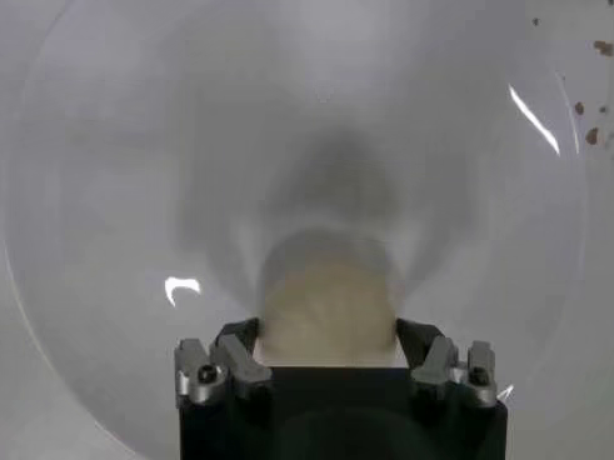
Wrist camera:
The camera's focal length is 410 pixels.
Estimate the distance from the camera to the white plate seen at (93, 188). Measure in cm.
21.6 centimetres.
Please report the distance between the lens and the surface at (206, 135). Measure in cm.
22.8 centimetres.
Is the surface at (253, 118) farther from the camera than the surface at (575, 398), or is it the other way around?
The surface at (575, 398).
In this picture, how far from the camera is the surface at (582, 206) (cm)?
23.5 centimetres.
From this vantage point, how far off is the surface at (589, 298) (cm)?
27.3 centimetres.
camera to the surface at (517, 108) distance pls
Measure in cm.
23.4 centimetres.
